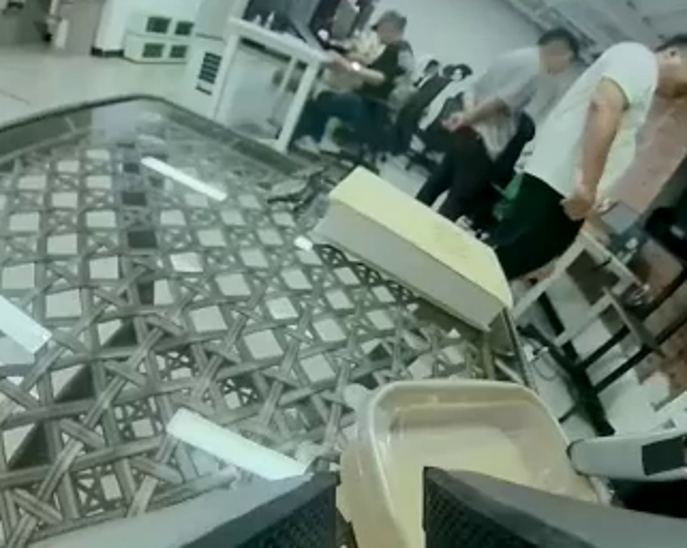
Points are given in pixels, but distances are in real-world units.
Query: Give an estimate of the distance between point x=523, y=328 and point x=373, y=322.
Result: 200.7 cm
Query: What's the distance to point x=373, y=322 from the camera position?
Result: 27.8 cm
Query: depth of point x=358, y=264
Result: 33.4 cm
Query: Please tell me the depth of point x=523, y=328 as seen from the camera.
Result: 189.9 cm
